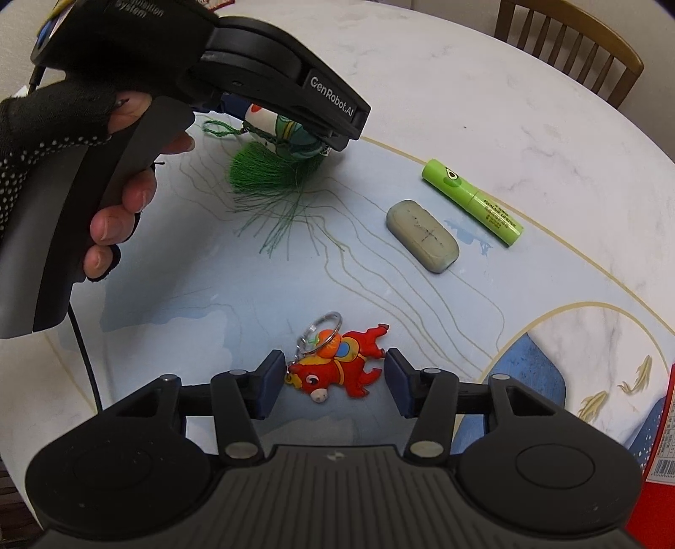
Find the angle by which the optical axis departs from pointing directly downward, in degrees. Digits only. 22
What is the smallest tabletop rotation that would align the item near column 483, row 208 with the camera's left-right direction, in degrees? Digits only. 44
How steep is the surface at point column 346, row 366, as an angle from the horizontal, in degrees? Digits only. 6
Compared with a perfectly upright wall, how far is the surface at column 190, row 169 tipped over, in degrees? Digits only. 90
